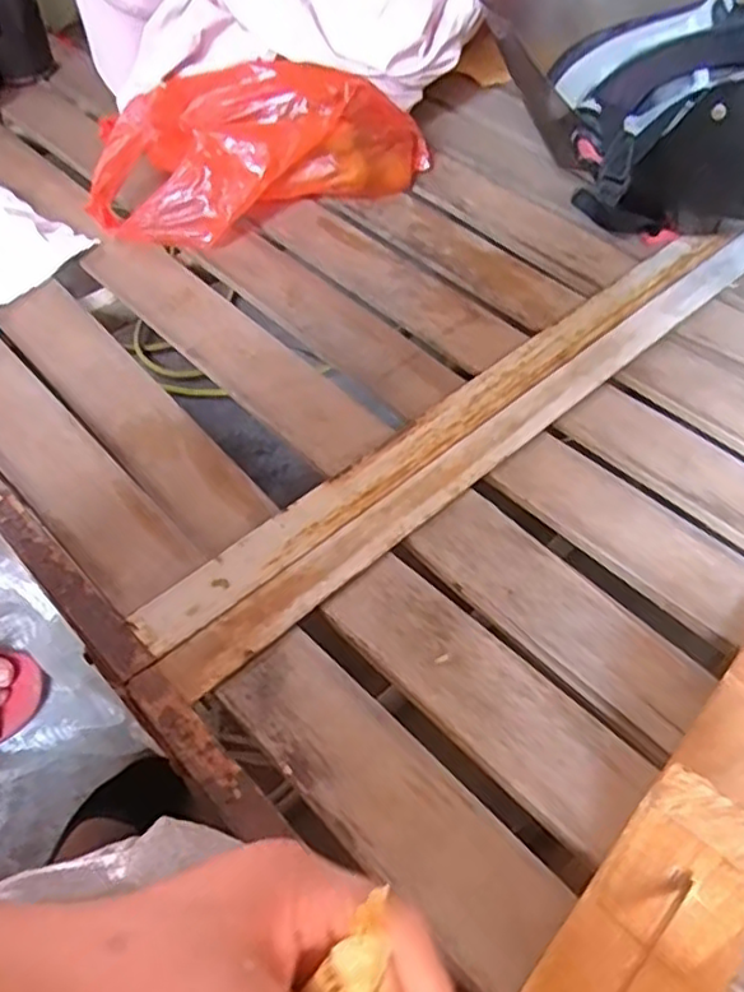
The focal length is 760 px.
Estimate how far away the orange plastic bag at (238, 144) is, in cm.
66.5
